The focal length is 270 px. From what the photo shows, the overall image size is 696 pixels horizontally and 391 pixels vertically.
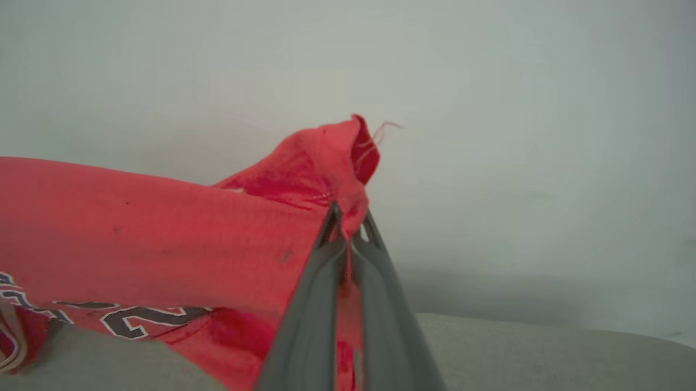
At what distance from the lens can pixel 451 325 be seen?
0.270 m

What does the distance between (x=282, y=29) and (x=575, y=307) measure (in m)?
0.567

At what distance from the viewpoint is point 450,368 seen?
230mm

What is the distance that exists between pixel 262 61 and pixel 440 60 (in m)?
0.153

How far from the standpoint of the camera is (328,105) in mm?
253

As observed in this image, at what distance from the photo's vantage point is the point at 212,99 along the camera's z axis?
0.865 ft

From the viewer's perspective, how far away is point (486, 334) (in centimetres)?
25.7

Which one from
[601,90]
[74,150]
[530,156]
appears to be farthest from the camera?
[74,150]

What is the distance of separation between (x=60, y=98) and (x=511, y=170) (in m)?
0.505

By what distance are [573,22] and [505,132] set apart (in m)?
0.094

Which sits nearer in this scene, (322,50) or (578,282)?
(322,50)

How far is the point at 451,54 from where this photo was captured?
0.213 metres

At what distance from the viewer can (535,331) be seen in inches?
10.19

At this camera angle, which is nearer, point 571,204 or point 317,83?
point 317,83

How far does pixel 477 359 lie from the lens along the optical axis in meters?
0.235

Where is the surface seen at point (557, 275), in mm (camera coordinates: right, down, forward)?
(300, 118, 368)

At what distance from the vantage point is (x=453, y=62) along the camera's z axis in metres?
0.217

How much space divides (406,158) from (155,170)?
1.039 feet

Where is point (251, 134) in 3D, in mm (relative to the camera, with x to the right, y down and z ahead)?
(-102, -62, 285)

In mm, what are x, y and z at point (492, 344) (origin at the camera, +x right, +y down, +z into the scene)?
(140, 146, 248)

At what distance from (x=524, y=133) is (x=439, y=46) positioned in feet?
0.387

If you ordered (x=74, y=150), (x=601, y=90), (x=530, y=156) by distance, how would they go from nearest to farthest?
(x=601, y=90) → (x=530, y=156) → (x=74, y=150)

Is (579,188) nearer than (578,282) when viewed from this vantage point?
Yes
